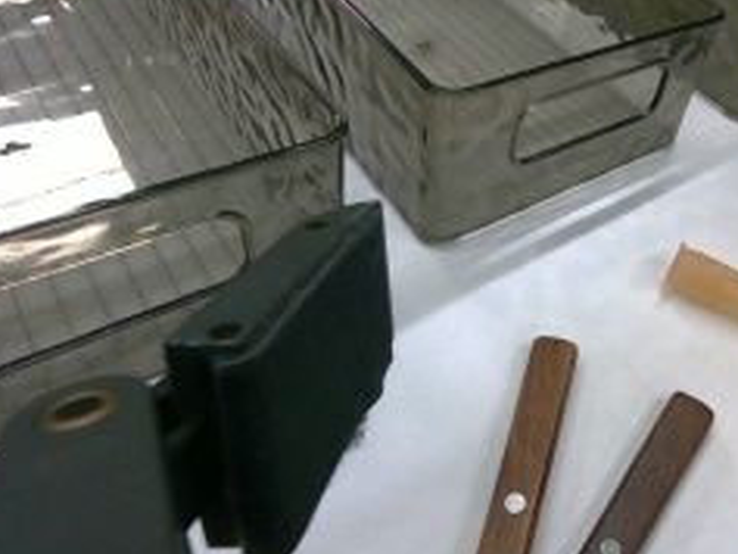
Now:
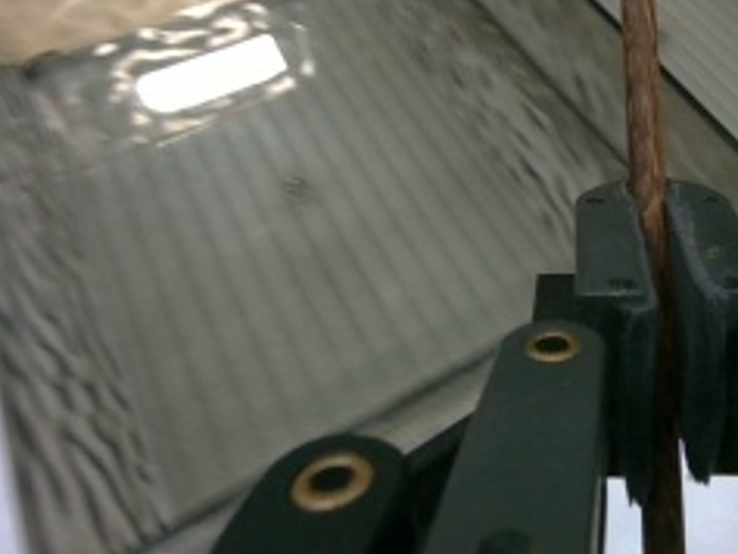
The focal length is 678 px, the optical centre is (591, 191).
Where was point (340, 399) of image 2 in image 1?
[10, 332]
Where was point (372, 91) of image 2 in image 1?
[123, 76]
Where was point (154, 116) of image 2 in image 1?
out of view
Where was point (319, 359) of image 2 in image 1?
out of view
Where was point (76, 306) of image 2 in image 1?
out of view
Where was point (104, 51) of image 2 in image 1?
out of view
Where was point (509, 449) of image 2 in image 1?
on the gripper
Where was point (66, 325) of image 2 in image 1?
out of view
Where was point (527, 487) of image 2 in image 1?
on the gripper
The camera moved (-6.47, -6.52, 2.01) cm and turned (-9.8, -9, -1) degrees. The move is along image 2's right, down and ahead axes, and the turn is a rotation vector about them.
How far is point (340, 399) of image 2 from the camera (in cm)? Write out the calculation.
In image 1: (10, 332)
Lens distortion: too large to triangulate
Depth by eye ≈ 21.8 cm
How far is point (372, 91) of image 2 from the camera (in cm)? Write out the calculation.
In image 1: (123, 76)
Lens distortion: small
Corrected for the turn = (123, 76) rotated by (9.8, 9, 1) degrees = (253, -39)
Parallax in y = -39 - 91 = -130 px
Pixels from centre = -39 - 191 = -230 px
Depth = (focal length · move down - pixels from centre · move ahead) / parallax = (678 · (-6.52) - (-230) · 2.01) / (-130) = (-4420.56 - (-462.3)) / (-130) = -3958.26 / (-130) = 30.4 cm
